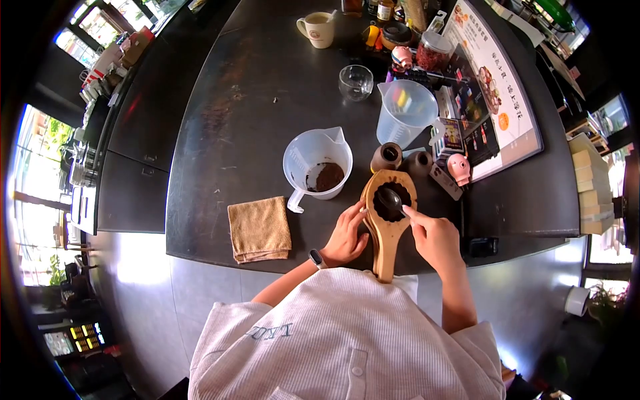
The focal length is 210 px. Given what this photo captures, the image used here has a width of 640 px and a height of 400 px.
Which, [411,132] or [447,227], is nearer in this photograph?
[447,227]

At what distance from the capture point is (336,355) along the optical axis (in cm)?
19.1

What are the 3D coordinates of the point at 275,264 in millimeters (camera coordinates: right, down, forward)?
(-126, 150, 474)

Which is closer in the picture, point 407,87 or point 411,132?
point 407,87

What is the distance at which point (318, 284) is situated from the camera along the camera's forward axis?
13.78 inches

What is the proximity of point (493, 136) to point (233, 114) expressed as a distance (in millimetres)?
667

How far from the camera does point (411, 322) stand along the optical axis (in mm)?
234

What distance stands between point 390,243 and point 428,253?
0.09 m

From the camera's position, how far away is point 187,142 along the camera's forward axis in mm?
542

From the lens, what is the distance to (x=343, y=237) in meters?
0.40

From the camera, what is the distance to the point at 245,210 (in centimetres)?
48.4

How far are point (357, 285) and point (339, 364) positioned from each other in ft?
0.58

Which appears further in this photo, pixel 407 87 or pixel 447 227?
pixel 407 87

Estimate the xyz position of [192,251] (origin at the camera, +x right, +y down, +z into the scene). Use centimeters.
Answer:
(-39.1, 14.2, 49.4)

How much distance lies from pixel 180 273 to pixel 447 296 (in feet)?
6.27

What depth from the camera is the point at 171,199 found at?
1.705ft

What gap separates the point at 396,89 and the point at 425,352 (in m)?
0.56

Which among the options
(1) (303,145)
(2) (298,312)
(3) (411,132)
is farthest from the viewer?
(3) (411,132)

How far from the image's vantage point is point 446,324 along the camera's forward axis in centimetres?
28.9

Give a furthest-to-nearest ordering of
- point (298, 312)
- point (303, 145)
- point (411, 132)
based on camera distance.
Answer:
point (411, 132) > point (303, 145) > point (298, 312)

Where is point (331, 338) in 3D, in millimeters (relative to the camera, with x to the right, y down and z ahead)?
(6, 167, 213)

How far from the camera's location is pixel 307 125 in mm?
513

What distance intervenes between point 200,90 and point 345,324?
0.82 metres
